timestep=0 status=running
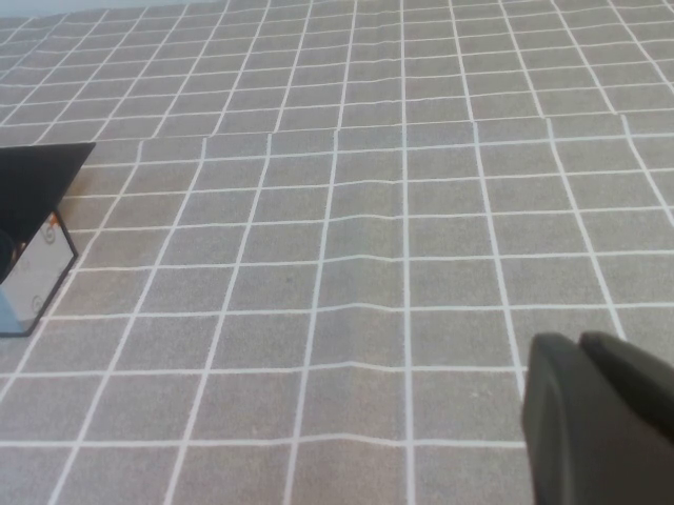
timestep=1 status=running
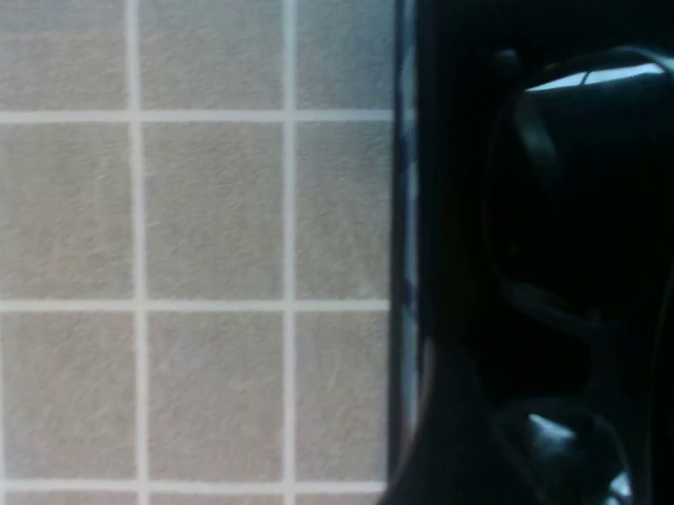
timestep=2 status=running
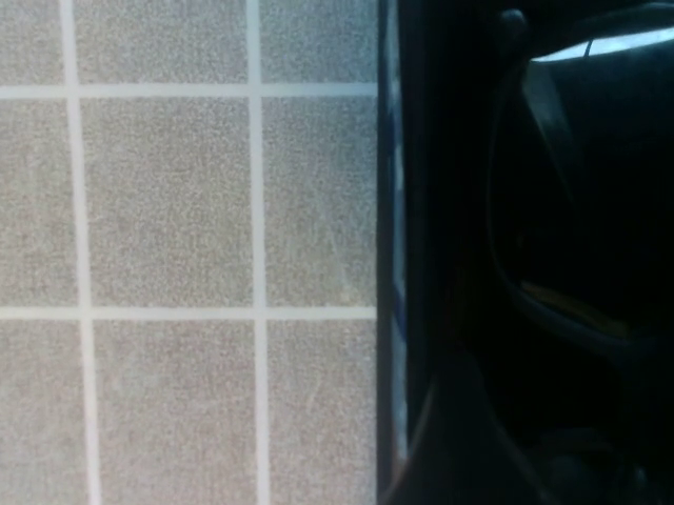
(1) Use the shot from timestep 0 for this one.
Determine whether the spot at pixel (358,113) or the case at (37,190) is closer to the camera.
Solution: The case at (37,190)
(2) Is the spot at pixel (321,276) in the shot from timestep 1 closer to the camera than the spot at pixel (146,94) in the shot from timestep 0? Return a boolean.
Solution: True
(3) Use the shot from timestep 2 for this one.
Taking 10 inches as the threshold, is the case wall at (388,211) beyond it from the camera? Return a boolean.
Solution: False
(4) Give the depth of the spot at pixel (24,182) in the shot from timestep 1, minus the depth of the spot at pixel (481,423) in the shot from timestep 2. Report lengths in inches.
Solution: 3.8 inches
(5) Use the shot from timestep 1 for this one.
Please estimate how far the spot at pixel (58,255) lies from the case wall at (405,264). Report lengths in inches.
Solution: 3.5 inches
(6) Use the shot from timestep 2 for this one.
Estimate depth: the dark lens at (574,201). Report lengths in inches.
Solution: 5.0 inches
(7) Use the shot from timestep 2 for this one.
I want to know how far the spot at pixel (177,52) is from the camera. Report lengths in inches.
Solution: 5.2 inches
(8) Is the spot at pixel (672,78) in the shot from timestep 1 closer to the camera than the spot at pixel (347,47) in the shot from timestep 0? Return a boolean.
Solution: True
